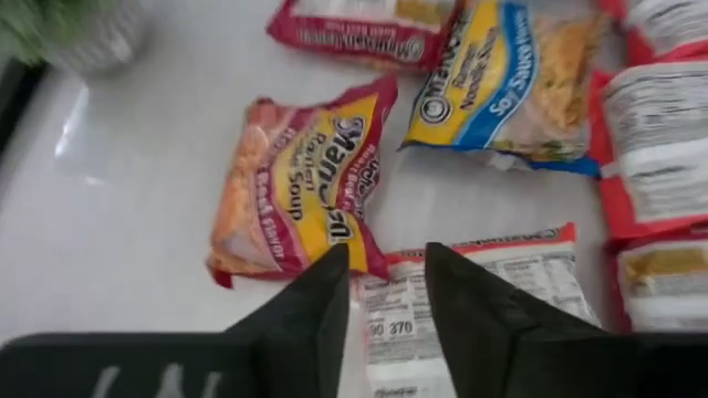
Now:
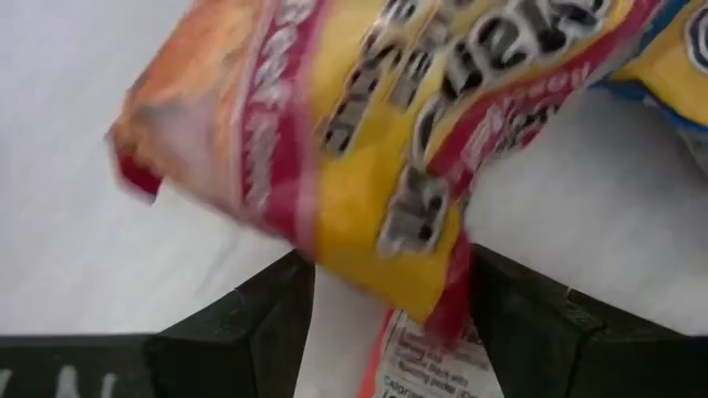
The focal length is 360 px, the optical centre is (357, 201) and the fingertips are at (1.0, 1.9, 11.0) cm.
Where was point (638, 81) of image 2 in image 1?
[413, 139]
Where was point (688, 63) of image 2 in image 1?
[421, 124]
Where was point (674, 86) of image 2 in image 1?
[423, 135]
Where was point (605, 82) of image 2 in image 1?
[404, 145]
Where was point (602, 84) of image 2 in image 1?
[404, 147]
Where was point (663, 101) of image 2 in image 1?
[424, 143]
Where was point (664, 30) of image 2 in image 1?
[414, 114]
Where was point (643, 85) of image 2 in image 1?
[415, 140]
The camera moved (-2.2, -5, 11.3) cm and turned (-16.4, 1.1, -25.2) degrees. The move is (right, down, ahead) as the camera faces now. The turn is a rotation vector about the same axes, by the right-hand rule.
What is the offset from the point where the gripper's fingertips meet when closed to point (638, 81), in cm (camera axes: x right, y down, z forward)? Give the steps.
Same point in image 1: (413, 139)
Lens distortion: small
Without the rotation = (413, 139) rotated by (16.4, -1.1, 25.2) degrees = (457, 60)
Parallax in x = 457 - 638 = -181 px
Pixels from centre = 457 - 357 = 100 px
Depth = (focal length * move right - pixels from centre * move ahead) / parallax = (360 * (-2.2) - 100 * 11.3) / (-181) = (-792 - 1130) / (-181) = -1922 / (-181) = 10.6 cm
Right of the camera = (x - centre x) * depth / focal length = (638 - 357) * 10.6 / 360 = 8.3 cm
Down from the camera = (y - centre y) * depth / focal length = (81 - 201) * 10.6 / 360 = -3.5 cm
Offset = (right, down, depth) - fingertips = (8.3, -3.5, 10.6) - (1.0, 1.9, 11.0) = (7.3, -5.4, -0.4) cm
If I closed now, would that point be between the fingertips? no
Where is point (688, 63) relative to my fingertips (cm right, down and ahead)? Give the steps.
Same point in image 1: (421, 124)
Lens distortion: small
Without the rotation = (421, 124) rotated by (16.4, -1.1, 25.2) degrees = (473, 48)
Parallax in x = 473 - 688 = -215 px
Pixels from centre = 473 - 357 = 116 px
Depth = (focal length * move right - pixels from centre * move ahead) / parallax = (360 * (-2.2) - 116 * 11.3) / (-215) = (-792 - 1310.8) / (-215) = -2102.8 / (-215) = 9.8 cm
Right of the camera = (x - centre x) * depth / focal length = (688 - 357) * 9.8 / 360 = 9.0 cm
Down from the camera = (y - centre y) * depth / focal length = (63 - 201) * 9.8 / 360 = -3.8 cm
Offset = (right, down, depth) - fingertips = (9.0, -3.8, 9.8) - (1.0, 1.9, 11.0) = (8.0, -5.7, -1.2) cm
If I closed now, would that point be between the fingertips? no
